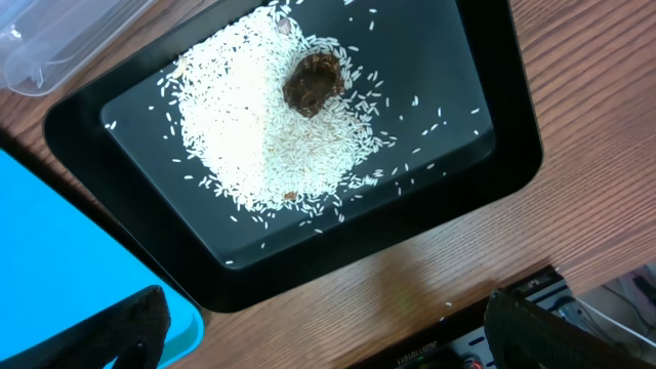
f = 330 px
Relative to the camera, the surface at (218,187) sits at a depth of 0.258 m.
The camera sees the surface at (502,320) at a depth of 0.086 m.
Looking through the camera, the surface at (155,105) is about 0.228 m away.
